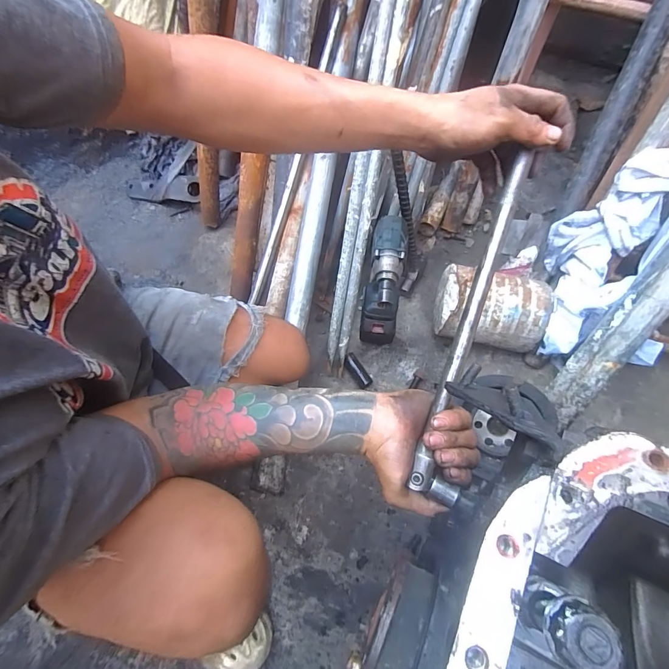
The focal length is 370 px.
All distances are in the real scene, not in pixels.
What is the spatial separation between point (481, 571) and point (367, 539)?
520 mm

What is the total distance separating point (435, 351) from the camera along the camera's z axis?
0.81 metres

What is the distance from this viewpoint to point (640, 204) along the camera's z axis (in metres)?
0.56

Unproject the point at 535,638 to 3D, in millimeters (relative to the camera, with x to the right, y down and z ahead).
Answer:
(112, 170, 207)

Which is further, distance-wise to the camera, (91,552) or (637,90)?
(637,90)

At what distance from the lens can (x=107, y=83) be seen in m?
0.26

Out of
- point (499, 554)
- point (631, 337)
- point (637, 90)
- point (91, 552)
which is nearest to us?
point (499, 554)

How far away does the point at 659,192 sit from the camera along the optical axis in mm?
549

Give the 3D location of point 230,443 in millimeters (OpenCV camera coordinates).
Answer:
(-96, 100, 338)

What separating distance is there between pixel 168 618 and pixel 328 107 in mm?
419

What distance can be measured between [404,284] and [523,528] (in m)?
0.69

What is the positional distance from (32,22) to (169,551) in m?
0.35

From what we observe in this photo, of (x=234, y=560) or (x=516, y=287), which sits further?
(x=516, y=287)

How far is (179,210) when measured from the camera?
998 mm

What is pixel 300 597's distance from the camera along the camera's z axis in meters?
0.63

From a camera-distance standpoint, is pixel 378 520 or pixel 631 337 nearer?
pixel 631 337

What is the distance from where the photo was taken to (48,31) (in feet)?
0.73

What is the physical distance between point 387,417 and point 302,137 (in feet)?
0.87

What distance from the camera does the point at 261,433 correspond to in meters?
0.34

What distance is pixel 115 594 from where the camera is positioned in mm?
265

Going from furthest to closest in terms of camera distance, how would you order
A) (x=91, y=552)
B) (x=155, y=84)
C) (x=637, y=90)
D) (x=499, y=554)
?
(x=637, y=90), (x=155, y=84), (x=91, y=552), (x=499, y=554)

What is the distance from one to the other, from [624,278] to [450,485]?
0.57 meters

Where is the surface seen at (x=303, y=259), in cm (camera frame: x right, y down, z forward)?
(-6.2, -14.8, 72.8)
